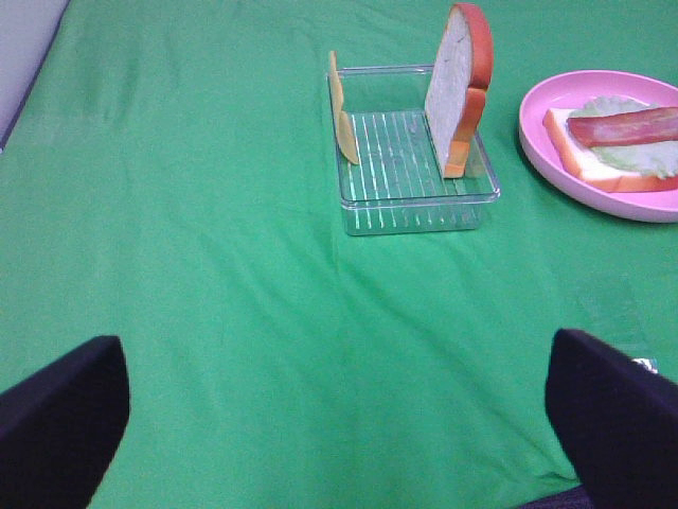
Please estimate how far the tray at (398, 179) lies ahead of the gripper tips along its pointing axis.
a. 15.4 cm
b. 38.7 cm
c. 24.4 cm
Answer: b
need to line the fingers up with the tray at (398, 179), which way, left or right?
a. left
b. right
Answer: b
